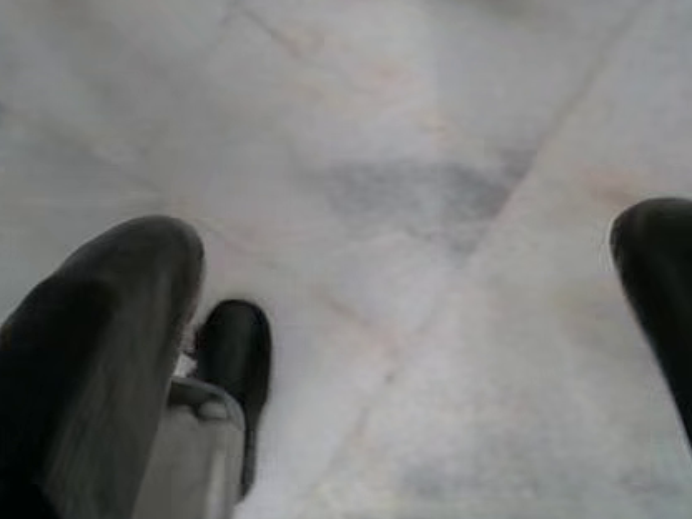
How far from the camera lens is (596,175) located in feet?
2.148

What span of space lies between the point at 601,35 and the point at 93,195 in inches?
20.37

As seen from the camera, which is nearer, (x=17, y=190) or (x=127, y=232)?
(x=127, y=232)

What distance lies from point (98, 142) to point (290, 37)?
0.212 metres

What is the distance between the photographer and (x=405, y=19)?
25.08 inches

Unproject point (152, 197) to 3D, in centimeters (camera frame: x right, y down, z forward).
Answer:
(-18.8, -6.1, 64.8)

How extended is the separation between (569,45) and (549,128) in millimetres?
83

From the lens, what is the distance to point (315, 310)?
65.5 cm

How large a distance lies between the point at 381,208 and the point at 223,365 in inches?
8.25

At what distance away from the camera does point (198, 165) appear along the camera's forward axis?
2.120 feet

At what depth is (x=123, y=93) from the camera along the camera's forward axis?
2.100ft

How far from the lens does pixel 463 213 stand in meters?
0.653

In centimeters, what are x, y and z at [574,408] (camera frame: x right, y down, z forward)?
(22.3, 14.5, 66.0)

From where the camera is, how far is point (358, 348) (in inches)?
25.81

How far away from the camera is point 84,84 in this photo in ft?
2.097

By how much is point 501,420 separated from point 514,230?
0.185 meters

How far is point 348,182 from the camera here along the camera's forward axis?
648 mm

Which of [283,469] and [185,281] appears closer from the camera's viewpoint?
[185,281]

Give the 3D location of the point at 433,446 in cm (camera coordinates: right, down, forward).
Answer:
(8.6, 18.2, 66.1)

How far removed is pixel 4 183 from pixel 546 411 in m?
0.576

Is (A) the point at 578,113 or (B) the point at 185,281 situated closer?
(B) the point at 185,281
